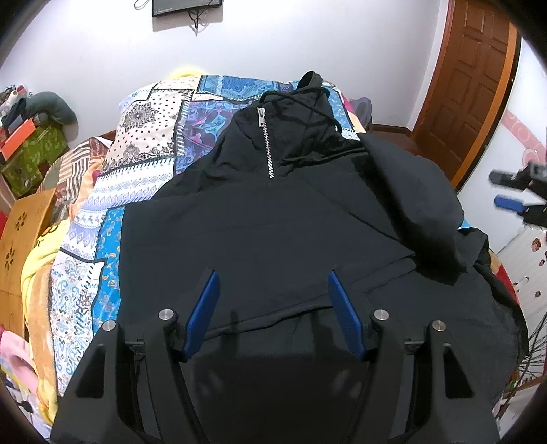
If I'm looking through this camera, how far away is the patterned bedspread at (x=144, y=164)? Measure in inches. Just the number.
15.1
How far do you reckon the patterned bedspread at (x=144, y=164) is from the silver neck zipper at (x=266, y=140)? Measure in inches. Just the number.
11.3
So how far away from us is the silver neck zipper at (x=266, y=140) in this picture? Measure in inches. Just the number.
11.4
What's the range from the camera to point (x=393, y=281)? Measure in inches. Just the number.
7.2
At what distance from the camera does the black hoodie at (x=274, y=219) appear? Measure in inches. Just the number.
10.3
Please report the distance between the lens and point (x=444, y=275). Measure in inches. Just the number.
6.8
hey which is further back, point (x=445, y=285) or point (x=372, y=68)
point (x=372, y=68)
